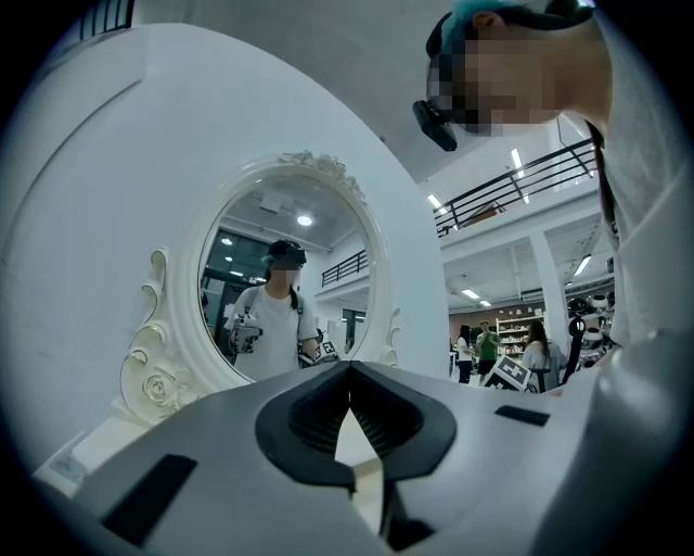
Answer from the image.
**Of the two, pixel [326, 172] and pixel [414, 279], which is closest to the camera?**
pixel [326, 172]

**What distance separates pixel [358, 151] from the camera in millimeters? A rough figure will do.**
655

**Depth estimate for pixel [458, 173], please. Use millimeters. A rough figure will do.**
3215

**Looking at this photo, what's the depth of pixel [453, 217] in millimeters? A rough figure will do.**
2920

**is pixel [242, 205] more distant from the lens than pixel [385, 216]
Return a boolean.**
false

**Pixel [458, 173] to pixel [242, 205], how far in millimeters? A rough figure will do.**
4863

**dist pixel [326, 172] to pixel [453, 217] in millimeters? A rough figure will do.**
3486

